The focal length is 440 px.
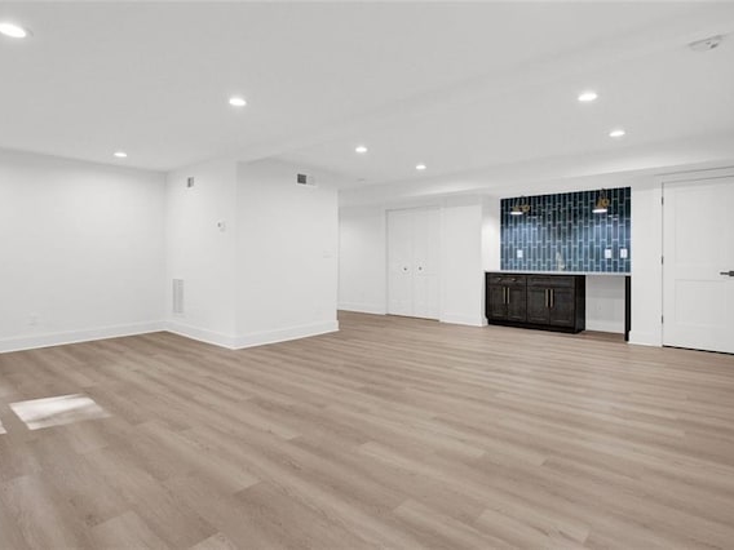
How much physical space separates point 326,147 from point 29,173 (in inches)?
153

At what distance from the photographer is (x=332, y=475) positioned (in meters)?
2.31

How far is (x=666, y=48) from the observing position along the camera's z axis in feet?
8.82

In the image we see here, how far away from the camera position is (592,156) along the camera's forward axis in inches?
224

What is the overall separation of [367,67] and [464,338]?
4.21 meters

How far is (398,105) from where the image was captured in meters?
3.87

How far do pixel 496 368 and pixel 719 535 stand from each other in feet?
9.07

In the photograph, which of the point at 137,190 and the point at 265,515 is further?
the point at 137,190

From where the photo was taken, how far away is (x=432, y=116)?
14.1 ft

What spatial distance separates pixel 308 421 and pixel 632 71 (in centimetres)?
353

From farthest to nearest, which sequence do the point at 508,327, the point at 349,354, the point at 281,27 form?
the point at 508,327, the point at 349,354, the point at 281,27

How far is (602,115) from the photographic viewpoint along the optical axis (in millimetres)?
4220

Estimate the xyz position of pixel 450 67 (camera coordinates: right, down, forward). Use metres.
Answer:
(0.61, -1.51, 3.18)

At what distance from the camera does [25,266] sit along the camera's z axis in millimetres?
5595

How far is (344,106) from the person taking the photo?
12.9 feet

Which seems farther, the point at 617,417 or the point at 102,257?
the point at 102,257

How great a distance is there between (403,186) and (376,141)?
266 centimetres

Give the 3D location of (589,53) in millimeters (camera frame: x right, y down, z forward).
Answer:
(1466, -1458, 2876)

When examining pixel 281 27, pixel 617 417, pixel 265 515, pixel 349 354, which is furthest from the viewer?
pixel 349 354

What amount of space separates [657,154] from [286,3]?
16.0 feet

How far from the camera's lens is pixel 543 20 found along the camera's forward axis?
2.55 meters

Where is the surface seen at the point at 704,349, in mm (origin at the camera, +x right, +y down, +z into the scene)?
(4218, 927, 5466)

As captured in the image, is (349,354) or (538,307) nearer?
(349,354)
